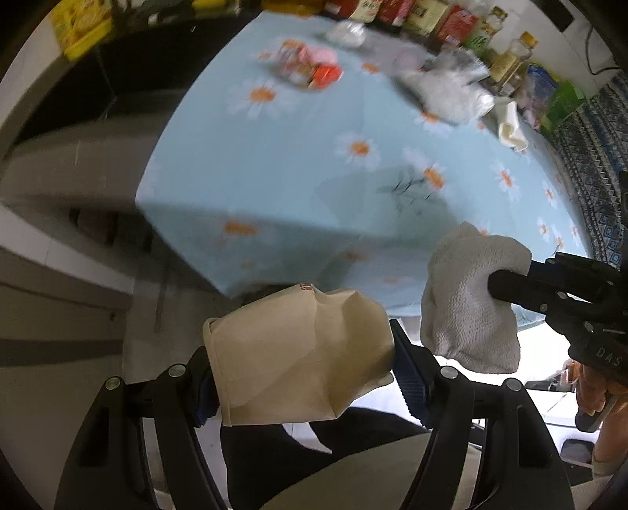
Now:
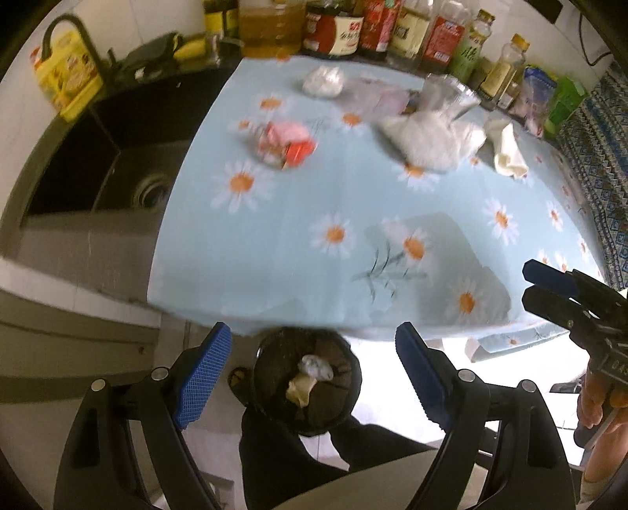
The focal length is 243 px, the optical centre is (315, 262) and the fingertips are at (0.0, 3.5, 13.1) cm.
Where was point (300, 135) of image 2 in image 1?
[331, 59]
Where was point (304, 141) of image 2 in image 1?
[333, 66]
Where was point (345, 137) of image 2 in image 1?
[365, 79]
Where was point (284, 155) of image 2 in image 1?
[312, 75]
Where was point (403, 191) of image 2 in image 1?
[420, 131]
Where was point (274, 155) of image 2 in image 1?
[301, 74]
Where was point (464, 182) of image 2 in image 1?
[472, 139]
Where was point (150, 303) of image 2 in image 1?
[137, 208]
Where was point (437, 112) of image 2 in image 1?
[452, 72]
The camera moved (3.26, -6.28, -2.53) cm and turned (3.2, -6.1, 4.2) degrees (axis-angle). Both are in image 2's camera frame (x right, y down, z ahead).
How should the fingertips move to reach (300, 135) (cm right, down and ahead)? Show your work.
Match in image 1: (331, 59)
Lens distortion: too large to triangulate
Depth by eye ≈ 20.3 cm
Right of the camera ≈ -1.4 cm
Down from the camera ≈ -11.7 cm
Offset = (right, down, depth) - fingertips = (-1.4, -11.7, 20.3) - (0.0, 3.5, 13.1) = (-1.4, -15.2, 7.2) cm
Between the fingers? no
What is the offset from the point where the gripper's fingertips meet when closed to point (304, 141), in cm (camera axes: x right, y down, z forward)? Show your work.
Match in image 1: (333, 66)
Lens distortion: too large to triangulate
Depth by eye ≈ 20.6 cm
Right of the camera ≈ -1.0 cm
Down from the camera ≈ -11.2 cm
Offset = (right, down, depth) - fingertips = (-1.0, -11.2, 20.6) - (0.0, 3.5, 13.1) = (-1.0, -14.7, 7.5) cm
Between the fingers? no
